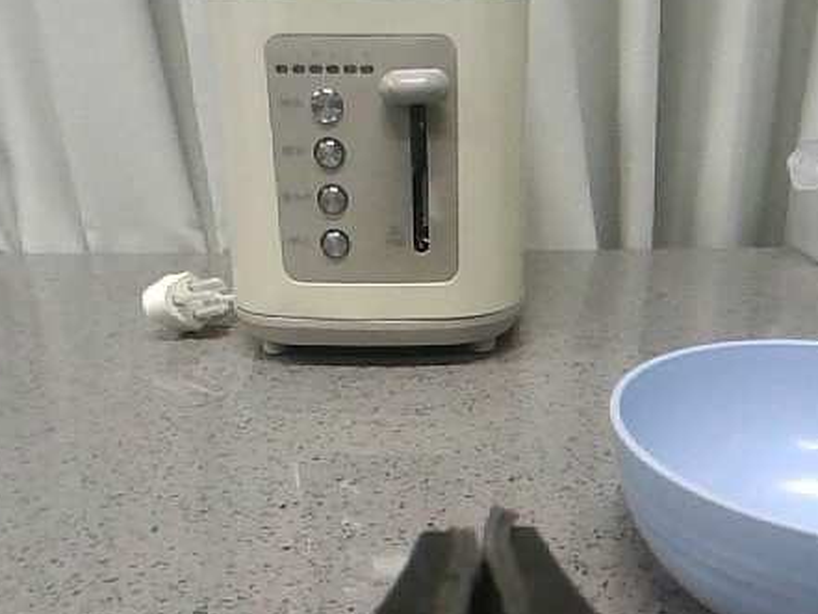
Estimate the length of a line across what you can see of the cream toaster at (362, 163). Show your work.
Actual size ≈ 13.6 cm
Endpoints: (227, 163), (522, 163)
Size in the image = 522 - 227 = 295 px
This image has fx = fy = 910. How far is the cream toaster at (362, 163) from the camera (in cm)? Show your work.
Distance = focal length × actual size / size in the image = 910 × 13.6 / 295 = 42.0 cm
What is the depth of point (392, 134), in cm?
40.3
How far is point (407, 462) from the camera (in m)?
0.353
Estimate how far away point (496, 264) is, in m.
0.438
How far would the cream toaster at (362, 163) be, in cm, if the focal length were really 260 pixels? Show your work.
Distance = focal length × actual size / size in the image = 260 × 13.6 / 295 = 12.0 cm
